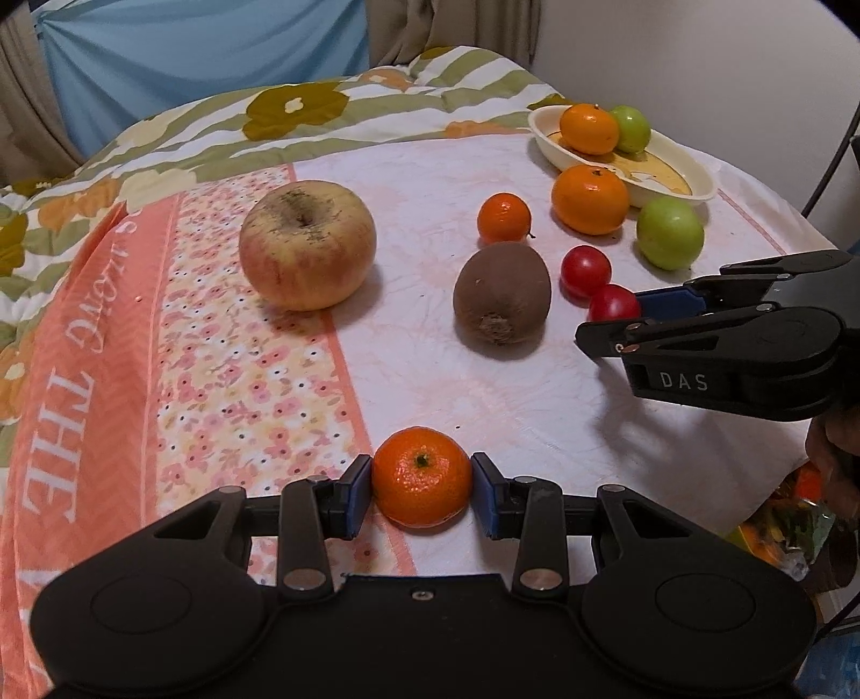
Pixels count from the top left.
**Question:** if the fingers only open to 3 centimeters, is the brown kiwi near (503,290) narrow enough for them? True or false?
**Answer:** false

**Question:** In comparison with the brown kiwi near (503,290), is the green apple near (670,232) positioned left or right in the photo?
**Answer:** right

